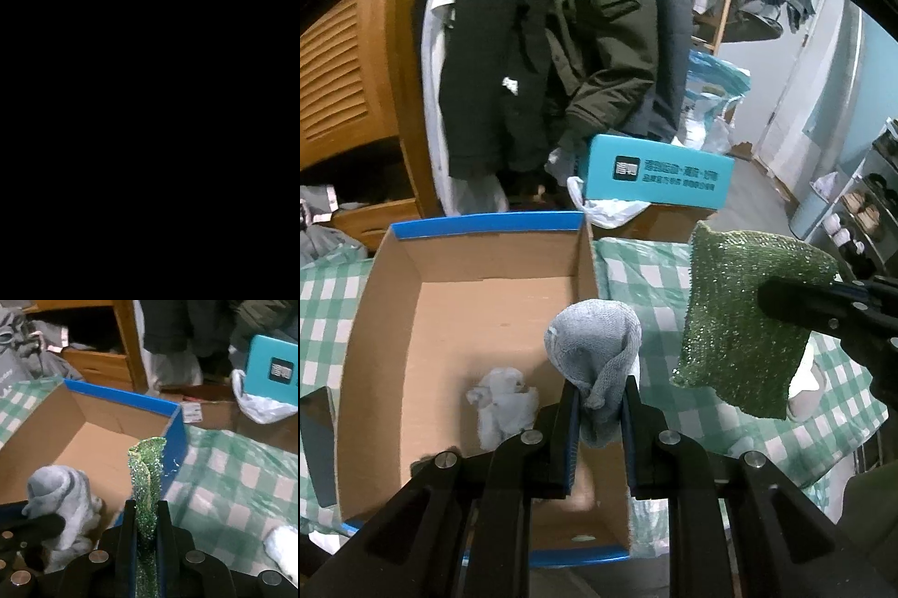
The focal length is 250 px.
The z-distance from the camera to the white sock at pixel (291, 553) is 252 mm.
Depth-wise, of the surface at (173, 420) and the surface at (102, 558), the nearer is the surface at (102, 558).
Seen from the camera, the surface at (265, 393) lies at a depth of 493 mm.
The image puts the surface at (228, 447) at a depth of 373 mm.
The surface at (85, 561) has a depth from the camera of 76 mm.
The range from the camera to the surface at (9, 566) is 105 mm.
